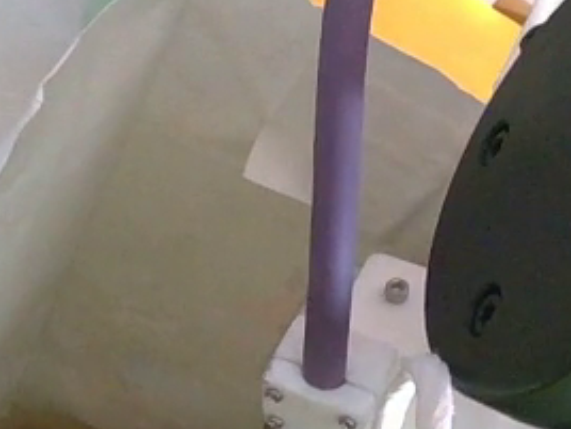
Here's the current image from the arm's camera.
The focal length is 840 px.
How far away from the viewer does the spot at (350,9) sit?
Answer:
125 millimetres
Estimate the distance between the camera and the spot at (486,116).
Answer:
111 millimetres
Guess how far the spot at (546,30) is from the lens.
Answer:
103 millimetres
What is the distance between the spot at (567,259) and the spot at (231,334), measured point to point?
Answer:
229 millimetres
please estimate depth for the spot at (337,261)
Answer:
141 millimetres
